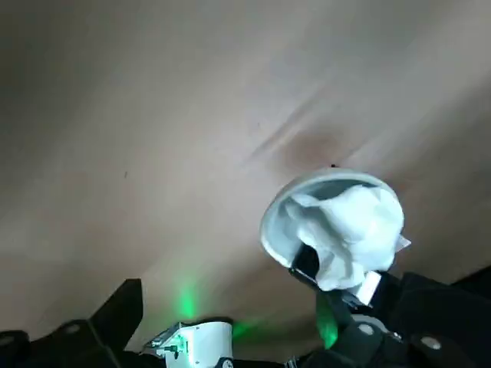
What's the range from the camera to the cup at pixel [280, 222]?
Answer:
10.3 inches
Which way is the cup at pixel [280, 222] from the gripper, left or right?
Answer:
right
